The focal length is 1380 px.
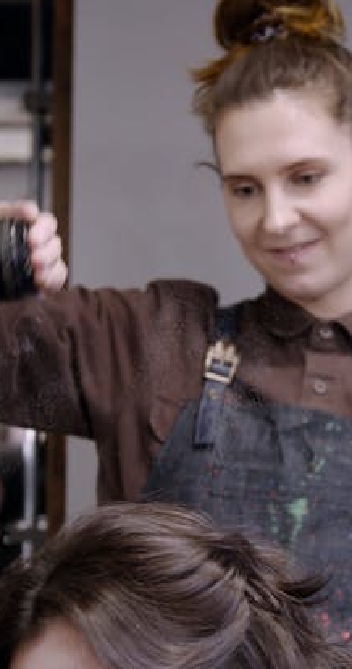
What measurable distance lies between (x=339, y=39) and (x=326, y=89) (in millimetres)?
135

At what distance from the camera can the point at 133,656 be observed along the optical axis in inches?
40.0

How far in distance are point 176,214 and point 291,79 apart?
1.20 ft

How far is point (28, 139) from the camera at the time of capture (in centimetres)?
137

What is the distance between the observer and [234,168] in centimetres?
128

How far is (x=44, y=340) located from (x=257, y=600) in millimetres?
321

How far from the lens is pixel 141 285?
1.58m

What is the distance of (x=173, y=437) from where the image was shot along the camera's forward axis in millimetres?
1327

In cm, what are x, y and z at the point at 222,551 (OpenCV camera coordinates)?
(4, 18, 111)

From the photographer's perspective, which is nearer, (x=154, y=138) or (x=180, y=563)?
(x=180, y=563)

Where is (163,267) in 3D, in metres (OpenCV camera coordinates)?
(-0.01, -0.08, 1.62)

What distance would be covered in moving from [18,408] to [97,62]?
0.56 metres

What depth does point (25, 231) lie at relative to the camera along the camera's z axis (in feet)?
3.35

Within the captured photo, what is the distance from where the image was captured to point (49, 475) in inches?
56.1

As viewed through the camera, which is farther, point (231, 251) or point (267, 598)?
point (231, 251)

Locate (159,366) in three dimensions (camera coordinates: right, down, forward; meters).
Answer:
(-0.02, 0.03, 1.36)

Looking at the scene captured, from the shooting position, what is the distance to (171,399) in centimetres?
134

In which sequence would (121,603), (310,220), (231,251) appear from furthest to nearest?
1. (231,251)
2. (310,220)
3. (121,603)

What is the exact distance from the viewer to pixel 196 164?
1548 mm

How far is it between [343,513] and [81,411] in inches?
10.6

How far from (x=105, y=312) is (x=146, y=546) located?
357 mm

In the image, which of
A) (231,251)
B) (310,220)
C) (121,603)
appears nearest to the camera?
(121,603)

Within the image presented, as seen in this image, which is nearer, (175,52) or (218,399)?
(218,399)
